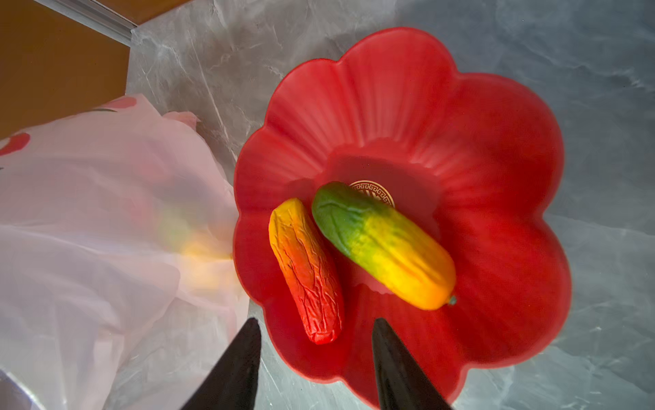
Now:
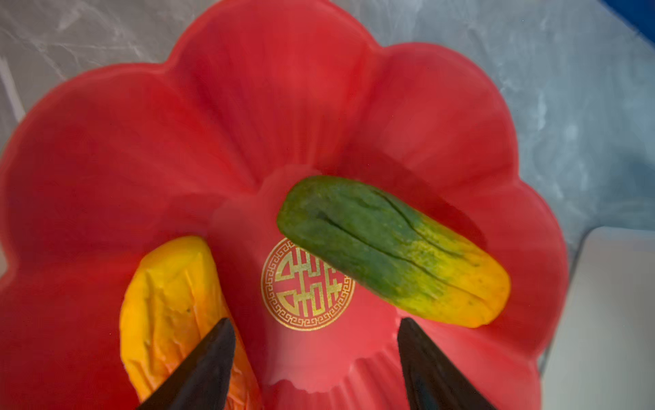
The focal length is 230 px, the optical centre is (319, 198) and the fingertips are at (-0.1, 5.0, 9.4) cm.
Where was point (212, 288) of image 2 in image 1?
[300, 215]
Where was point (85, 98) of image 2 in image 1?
[248, 151]
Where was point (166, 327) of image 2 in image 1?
[282, 230]
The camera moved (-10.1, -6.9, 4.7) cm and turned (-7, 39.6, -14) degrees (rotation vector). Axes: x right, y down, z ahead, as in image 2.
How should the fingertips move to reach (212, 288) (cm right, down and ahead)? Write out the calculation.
Same point in image 1: (300, 215)
Lens distortion: small
With the camera's turn undone = (300, 215) rotated by (7, -39.6, 14) degrees = (95, 154)
Shift in y = 154 - 288 = -134 px
Pixels from centre = 154 - 198 = -44 px
Depth = (focal length * move down - pixels from centre * move ahead) / shift = (230 * (-6.9) - (-44) * 4.7) / (-134) = (-1587 - (-206.8)) / (-134) = -1380.2 / (-134) = 10.3 cm
Right of the camera: about -4.8 cm
Down from the camera: about 3.8 cm
Offset = (right, down, depth) - fingertips = (-4.8, 3.8, 10.3) - (-0.1, 5.0, 9.4) = (-4.7, -1.2, 0.9) cm
Between the fingers? maybe
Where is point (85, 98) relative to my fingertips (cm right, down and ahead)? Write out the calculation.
Same point in image 1: (248, 151)
Lens distortion: small
With the camera's turn undone = (248, 151) rotated by (7, -39.6, 14) degrees = (-6, 15)
Shift in x = -6 - 85 = -91 px
Pixels from centre = -6 - 319 = -325 px
Depth = (focal length * move right - pixels from centre * move ahead) / shift = (230 * (-10.1) - (-325) * 4.7) / (-91) = (-2323 - (-1527.5)) / (-91) = -795.5 / (-91) = 8.7 cm
Right of the camera: about -8.9 cm
Down from the camera: about -3.5 cm
Offset = (right, down, depth) - fingertips = (-8.9, -3.5, 8.7) - (-0.1, 5.0, 9.4) = (-8.8, -8.5, -0.7) cm
Between the fingers? no
